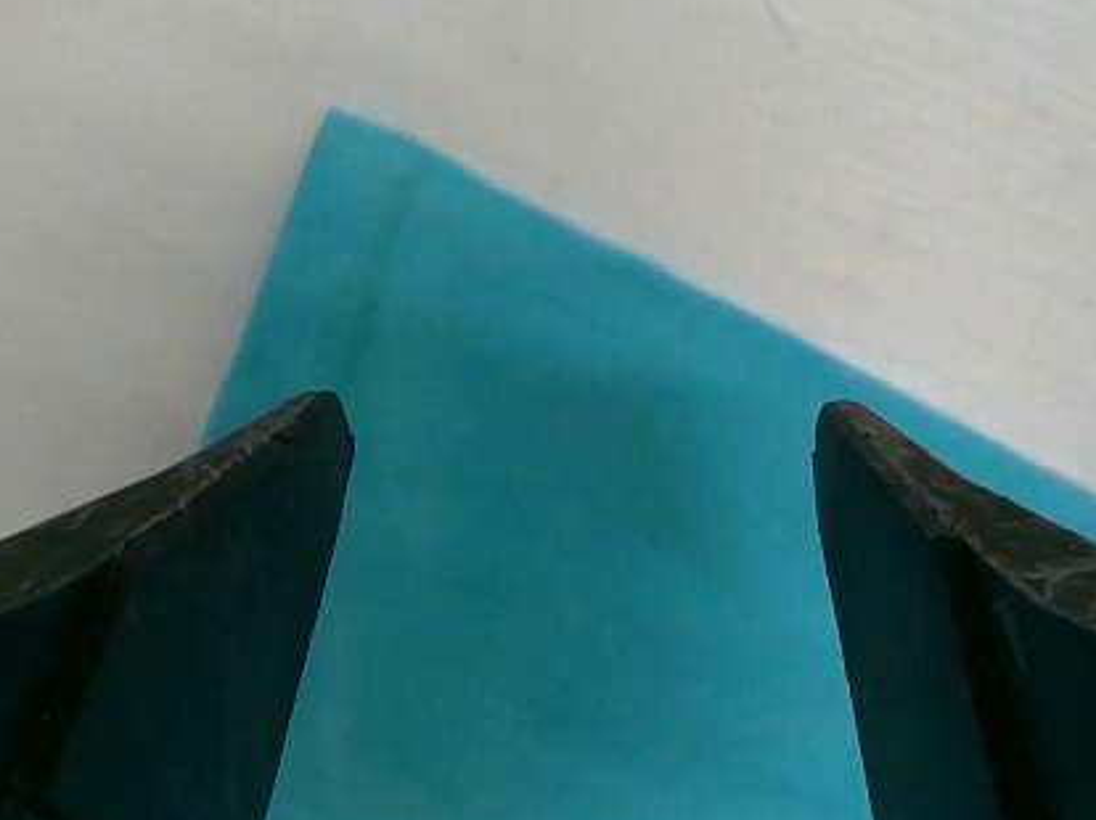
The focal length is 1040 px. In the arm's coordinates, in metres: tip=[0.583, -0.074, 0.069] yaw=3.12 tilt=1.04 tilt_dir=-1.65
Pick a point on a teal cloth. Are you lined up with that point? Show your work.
Teal cloth: pixel (570, 720)
Where the gripper would land, going straight down: (560, 432)
Gap right in the picture ≈ 0.003 m
Gap up in the picture ≈ -0.054 m
Picture right, in the arm's axes = (cos(yaw), sin(yaw)) = (cos(3.12), sin(3.12)) = (-1.000, 0.022)
Picture up, in the arm's axes = (-sin(yaw), cos(yaw)) = (-0.022, -1.000)
Move = gap right * picture right + gap up * picture up = 0.003 * (-1.000, 0.022) + (-0.054) * (-0.022, -1.000) = (-0.002, 0.054) m
Target = tip + move = (0.583, -0.074) + (-0.002, 0.054) = (0.581, -0.020) m
Length of the move = sqrt((-0.002)^2 + 0.054^2) = 0.054 m
Lined up (within 0.02 m)? 0.054 >= 0.02, so no
